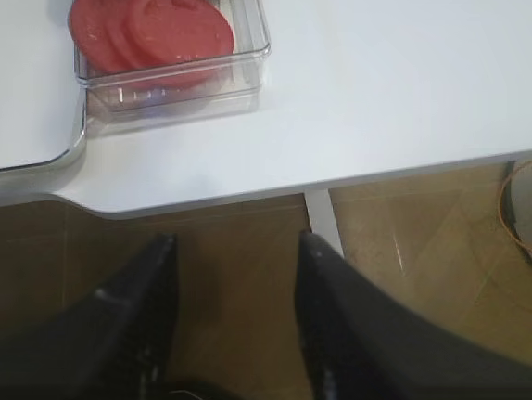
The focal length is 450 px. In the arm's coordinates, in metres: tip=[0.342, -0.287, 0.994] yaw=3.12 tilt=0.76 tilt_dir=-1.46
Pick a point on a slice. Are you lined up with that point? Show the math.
Slice: pixel (92, 7)
Where the gripper would land, going straight down: (285, 348)
Gap right in the image ≈ -0.119 m
Gap up in the image ≈ 0.213 m
Image right, in the arm's axes = (cos(yaw), sin(yaw)) = (cos(3.12), sin(3.12)) = (-1.000, 0.022)
Image up, in the arm's axes = (-sin(yaw), cos(yaw)) = (-0.022, -1.000)
Move = gap right × image right + gap up × image up = -0.119 × (-1.000, 0.022) + 0.213 × (-0.022, -1.000) = (0.114, -0.216) m
Goal = tip + move = (0.342, -0.287) + (0.114, -0.216) = (0.456, -0.503) m
Length of the move = √(0.114² + (-0.216)²) = 0.244 m
Lined up (within 0.02 m)? 0.244 ≥ 0.02, so no
